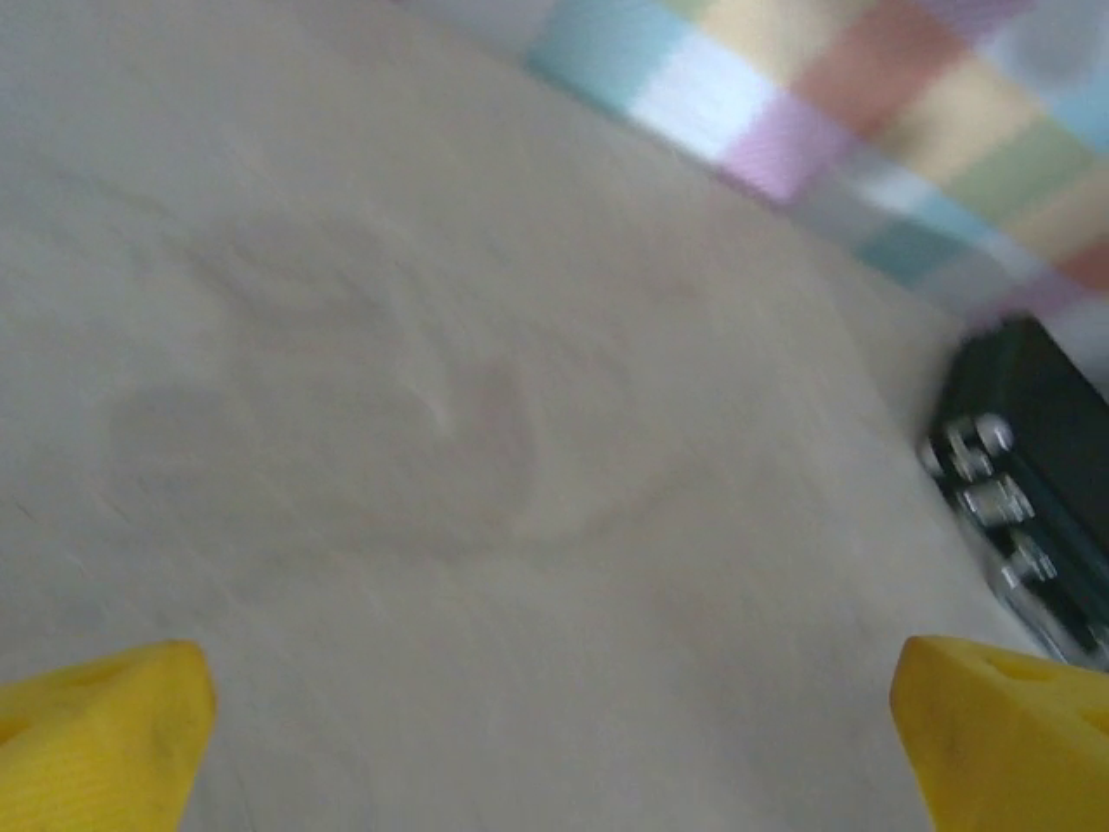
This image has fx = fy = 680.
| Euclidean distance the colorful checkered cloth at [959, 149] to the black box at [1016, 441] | 233 mm |
